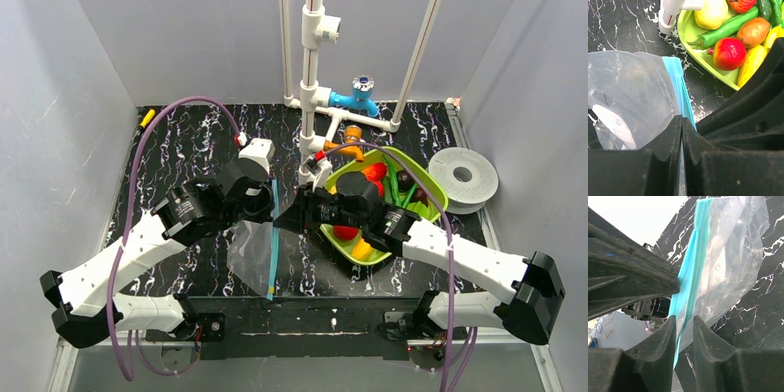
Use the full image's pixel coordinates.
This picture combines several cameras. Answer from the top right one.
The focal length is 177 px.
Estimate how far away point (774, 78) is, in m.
0.129
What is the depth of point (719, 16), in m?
0.375
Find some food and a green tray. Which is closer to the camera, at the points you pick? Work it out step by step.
Food: pixel (729, 53), depth ≈ 37.4 cm
Green tray: pixel (690, 34), depth ≈ 41.7 cm
Compare the depths: 37.4 < 41.7
Closer: food
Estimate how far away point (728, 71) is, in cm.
44.1
